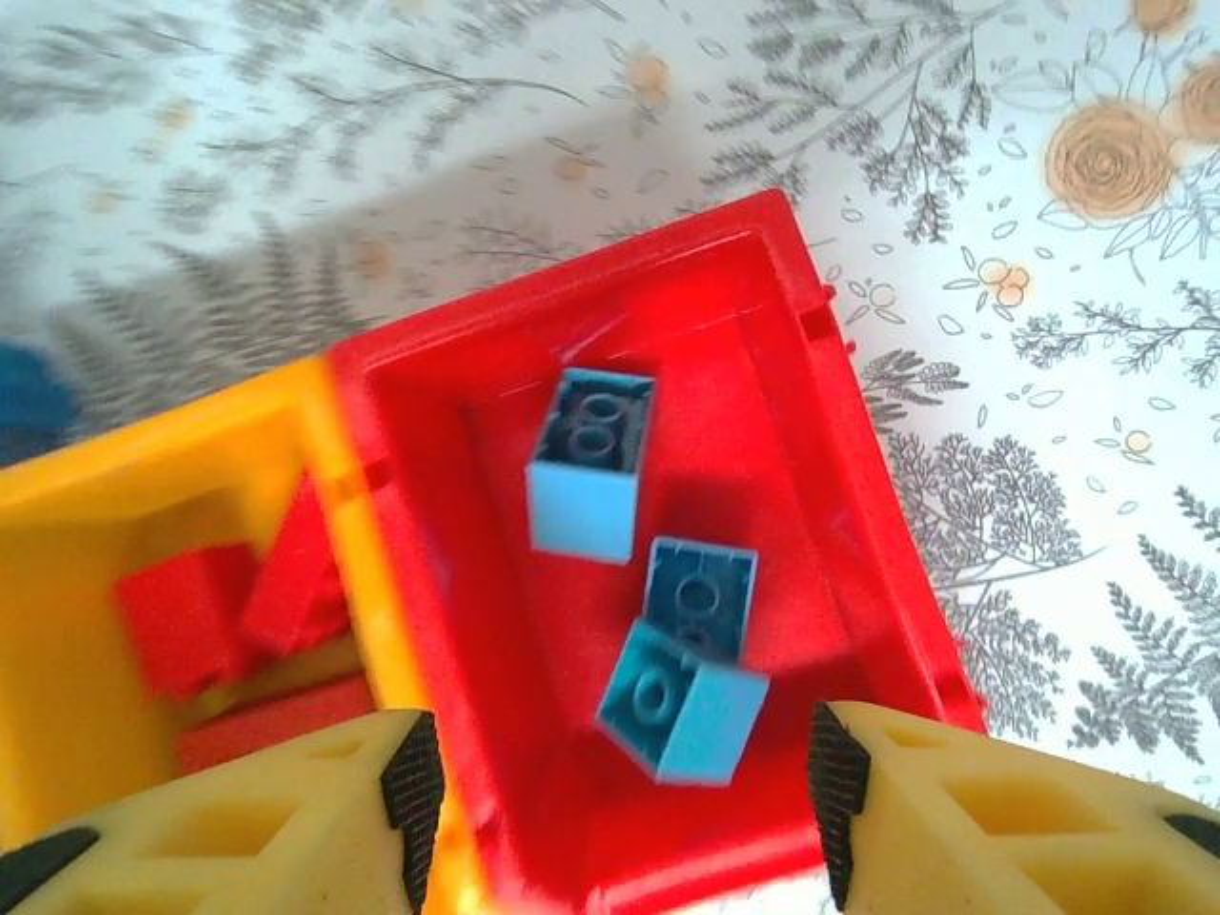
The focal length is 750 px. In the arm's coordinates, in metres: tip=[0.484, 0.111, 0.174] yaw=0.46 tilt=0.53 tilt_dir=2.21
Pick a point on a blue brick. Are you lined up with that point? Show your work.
Blue brick: at (679, 710)
Spot straight below the gripper: (664, 610)
Offset right in the image ≈ 0.004 m
Offset up in the image ≈ -0.024 m
Image right, in the arm's axes = (cos(yaw), sin(yaw)) = (cos(0.46), sin(0.46)) = (0.896, 0.444)
Image up, in the arm's axes = (-sin(yaw), cos(yaw)) = (-0.444, 0.896)
Move = offset right × image right + offset up × image up = 0.004 × (0.896, 0.444) + (-0.024) × (-0.444, 0.896) = (0.014, -0.020) m
Target = tip + move = (0.484, 0.111) + (0.014, -0.020) = (0.498, 0.091) m
Length of the move = √(0.014² + (-0.020)²) = 0.024 m
Lined up (within 0.02 m)? 0.024 ≥ 0.02, so no
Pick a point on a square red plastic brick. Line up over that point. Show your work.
Square red plastic brick: at (183, 601)
Spot straight below the gripper: (664, 610)
Offset right in the image ≈ -0.150 m
Offset up in the image ≈ 0.004 m
Image right, in the arm's axes = (cos(yaw), sin(yaw)) = (cos(0.46), sin(0.46)) = (0.896, 0.444)
Image up, in the arm's axes = (-sin(yaw), cos(yaw)) = (-0.444, 0.896)
Move = offset right × image right + offset up × image up = -0.150 × (0.896, 0.444) + 0.004 × (-0.444, 0.896) = (-0.136, -0.063) m
Target = tip + move = (0.484, 0.111) + (-0.136, -0.063) = (0.348, 0.048) m
Length of the move = √((-0.136)² + (-0.063)²) = 0.150 m
Lined up before the move (within 0.02 m)? 0.150 ≥ 0.02, so no
